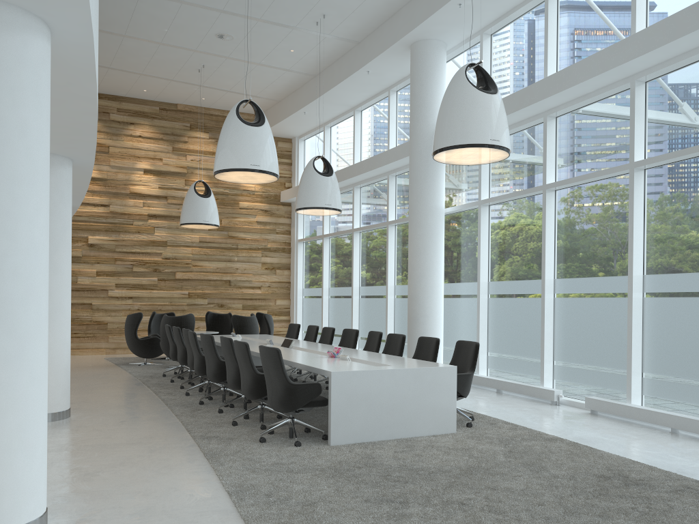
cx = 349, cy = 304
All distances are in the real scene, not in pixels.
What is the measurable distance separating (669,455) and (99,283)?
13.7 meters

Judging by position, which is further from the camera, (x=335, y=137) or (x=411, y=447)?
(x=335, y=137)

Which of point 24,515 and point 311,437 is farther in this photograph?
point 311,437

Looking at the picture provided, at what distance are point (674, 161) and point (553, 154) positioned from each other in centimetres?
212

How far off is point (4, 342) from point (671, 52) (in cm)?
724

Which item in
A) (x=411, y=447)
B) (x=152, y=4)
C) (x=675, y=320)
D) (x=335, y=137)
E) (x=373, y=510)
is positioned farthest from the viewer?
(x=335, y=137)

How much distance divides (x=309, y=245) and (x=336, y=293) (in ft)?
6.85

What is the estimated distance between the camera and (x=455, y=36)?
35.2ft

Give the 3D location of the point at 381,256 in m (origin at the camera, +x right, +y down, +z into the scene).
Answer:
(0.74, -1.07, 13.81)

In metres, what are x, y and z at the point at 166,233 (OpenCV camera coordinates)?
(-4.88, -1.90, 16.19)

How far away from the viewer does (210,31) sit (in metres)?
11.9

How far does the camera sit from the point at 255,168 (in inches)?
307

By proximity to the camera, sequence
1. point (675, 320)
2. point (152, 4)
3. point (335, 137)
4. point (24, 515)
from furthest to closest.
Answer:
point (335, 137), point (152, 4), point (675, 320), point (24, 515)

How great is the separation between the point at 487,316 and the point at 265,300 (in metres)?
8.35

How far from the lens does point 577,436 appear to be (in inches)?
257

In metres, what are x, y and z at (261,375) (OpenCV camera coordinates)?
(-0.96, 0.79, 6.65)

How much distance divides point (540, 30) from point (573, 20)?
2.30ft

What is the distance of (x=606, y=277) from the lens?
8.11m

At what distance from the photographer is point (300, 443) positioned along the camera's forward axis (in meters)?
5.87

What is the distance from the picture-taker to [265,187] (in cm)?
1726

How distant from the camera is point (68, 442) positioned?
19.7ft

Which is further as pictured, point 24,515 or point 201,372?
point 201,372

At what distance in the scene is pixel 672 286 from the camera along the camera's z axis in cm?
717
